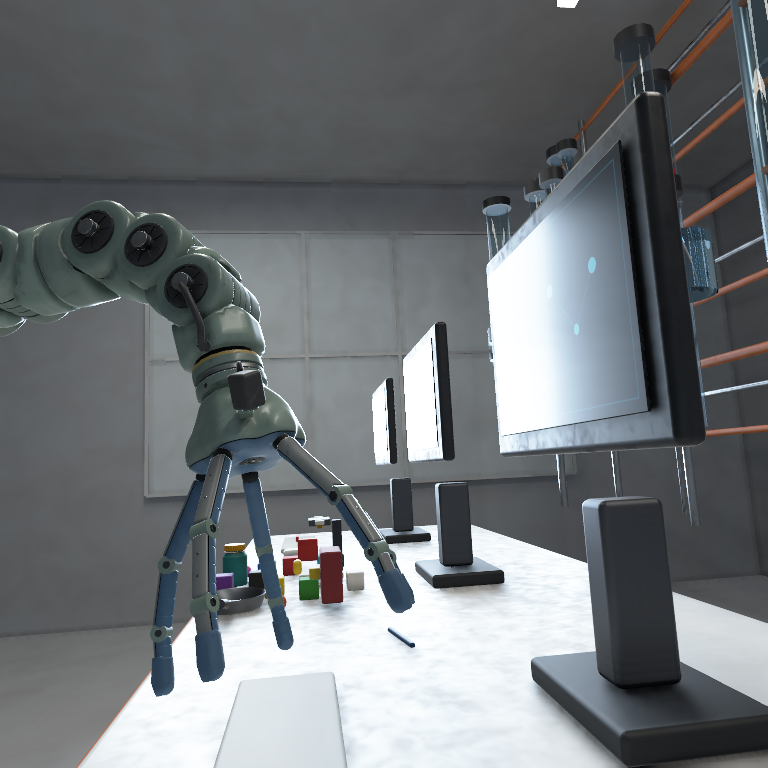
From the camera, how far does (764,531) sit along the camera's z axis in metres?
5.288

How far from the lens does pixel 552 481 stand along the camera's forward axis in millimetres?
5220

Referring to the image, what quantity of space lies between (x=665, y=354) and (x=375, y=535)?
0.403 meters

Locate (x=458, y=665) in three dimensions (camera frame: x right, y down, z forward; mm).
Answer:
(135, 511, 1076)

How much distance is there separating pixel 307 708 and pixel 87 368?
4649 mm

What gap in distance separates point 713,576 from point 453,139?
4417 millimetres

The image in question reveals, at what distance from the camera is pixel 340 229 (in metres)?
5.297

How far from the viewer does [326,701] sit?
0.884 metres

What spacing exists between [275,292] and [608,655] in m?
4.575

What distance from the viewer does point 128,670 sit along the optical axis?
3571 mm

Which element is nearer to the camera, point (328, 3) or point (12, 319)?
point (12, 319)

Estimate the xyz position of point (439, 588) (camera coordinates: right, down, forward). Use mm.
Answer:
(163, 600, 1737)

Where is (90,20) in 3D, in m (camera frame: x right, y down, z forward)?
(-1.648, -2.041, 3.324)

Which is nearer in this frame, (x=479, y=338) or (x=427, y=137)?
(x=427, y=137)

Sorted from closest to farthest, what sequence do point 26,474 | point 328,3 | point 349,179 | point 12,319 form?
point 12,319
point 328,3
point 26,474
point 349,179

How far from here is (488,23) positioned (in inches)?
137.75

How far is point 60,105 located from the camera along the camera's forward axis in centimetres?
406.2

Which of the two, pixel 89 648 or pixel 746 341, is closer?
pixel 89 648

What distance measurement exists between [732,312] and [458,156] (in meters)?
3.000

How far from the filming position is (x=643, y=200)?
2.153ft

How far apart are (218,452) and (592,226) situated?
0.565m

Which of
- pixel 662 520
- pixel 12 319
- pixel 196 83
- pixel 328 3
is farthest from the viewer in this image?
pixel 196 83

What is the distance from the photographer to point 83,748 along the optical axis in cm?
256.1
